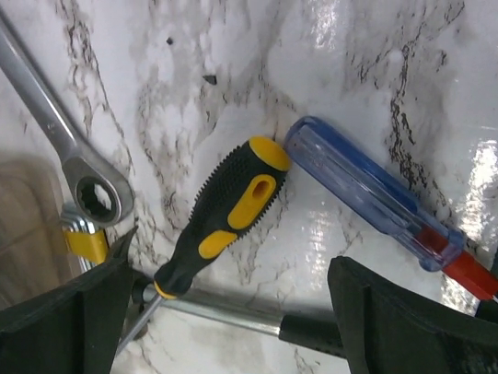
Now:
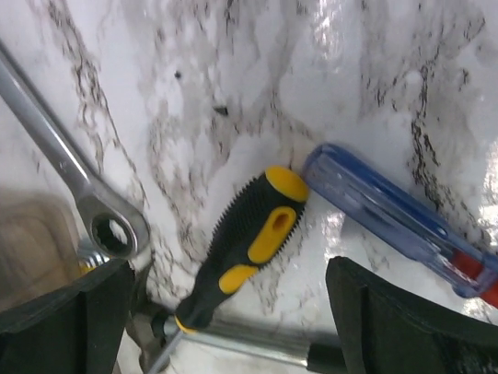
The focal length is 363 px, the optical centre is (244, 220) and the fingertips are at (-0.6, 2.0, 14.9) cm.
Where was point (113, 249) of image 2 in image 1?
[97, 214]
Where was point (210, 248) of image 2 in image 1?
[192, 214]
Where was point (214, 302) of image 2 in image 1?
[194, 269]
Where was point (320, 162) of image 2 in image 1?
[302, 134]
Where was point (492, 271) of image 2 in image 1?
[455, 246]
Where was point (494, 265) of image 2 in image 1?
[458, 241]
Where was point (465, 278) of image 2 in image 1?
[430, 252]
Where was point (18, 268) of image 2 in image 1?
out of view
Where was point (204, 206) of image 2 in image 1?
[189, 174]
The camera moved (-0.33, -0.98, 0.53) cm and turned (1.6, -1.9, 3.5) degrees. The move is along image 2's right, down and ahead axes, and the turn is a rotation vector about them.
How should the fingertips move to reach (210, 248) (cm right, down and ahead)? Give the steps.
In image 1: (192, 214)
Lens distortion: small
Without the rotation = (192, 214) rotated by (-1.6, 1.9, -3.5) degrees = (204, 227)
Shift in y = 227 - 248 = -21 px
Pixels from centre = 227 - 220 = 7 px
Depth = (focal length × move down - pixels from centre × move ahead) / shift = (363 × (-0.98) - 7 × 0.53) / (-21) = (-355.74 - 3.71) / (-21) = -359.45 / (-21) = 17.1 cm
Right of the camera = (x - centre x) × depth / focal length = (210 - 244) × 17.1 / 363 = -1.6 cm
Down from the camera = (y - centre y) × depth / focal length = (248 - 220) × 17.1 / 363 = 1.3 cm
From the fingertips = (right, down, depth) - fingertips = (-1.6, 1.3, 17.1) - (-0.6, 2.0, 14.9) = (-1.0, -0.7, 2.2) cm
If I closed now, would that point be between the fingertips? no
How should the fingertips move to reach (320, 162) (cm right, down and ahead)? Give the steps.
In image 1: (302, 134)
Lens distortion: small
Without the rotation = (302, 134) rotated by (-1.6, 1.9, -3.5) degrees = (309, 140)
Shift in y = 140 - 162 = -22 px
Pixels from centre = 140 - 220 = -80 px
Depth = (focal length × move down - pixels from centre × move ahead) / shift = (363 × (-0.98) - (-80) × 0.53) / (-22) = (-355.74 - (-42.4)) / (-22) = -313.34 / (-22) = 14.2 cm
Right of the camera = (x - centre x) × depth / focal length = (320 - 244) × 14.2 / 363 = 3.0 cm
Down from the camera = (y - centre y) × depth / focal length = (162 - 220) × 14.2 / 363 = -2.3 cm
From the fingertips = (right, down, depth) - fingertips = (3.0, -2.3, 14.2) - (-0.6, 2.0, 14.9) = (3.6, -4.3, -0.7) cm
If I closed now, would that point be between the fingertips? no
